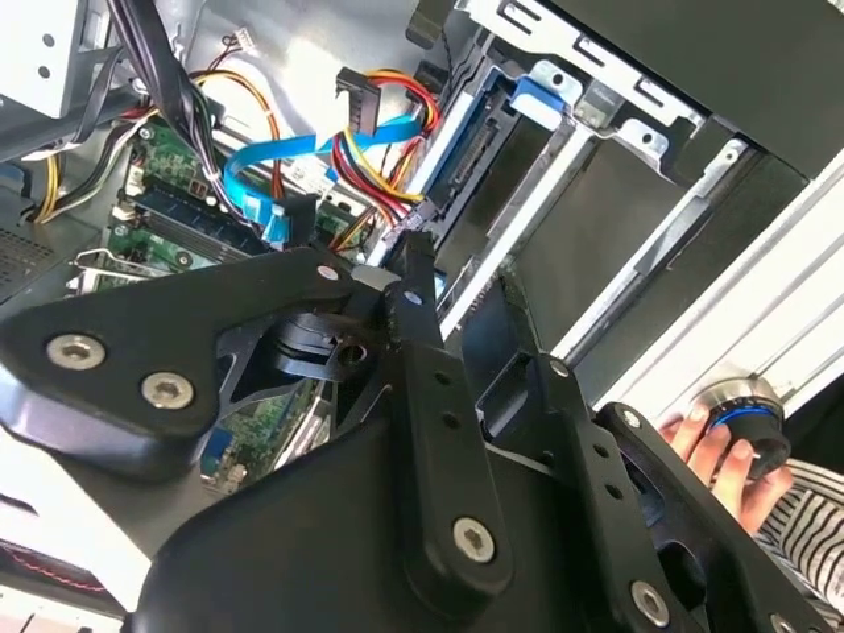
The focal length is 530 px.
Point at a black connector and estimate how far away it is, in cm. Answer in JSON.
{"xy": [364, 95], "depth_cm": 17.8}
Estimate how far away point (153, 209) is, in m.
0.312
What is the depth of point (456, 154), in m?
0.188
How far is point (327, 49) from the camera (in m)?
0.302
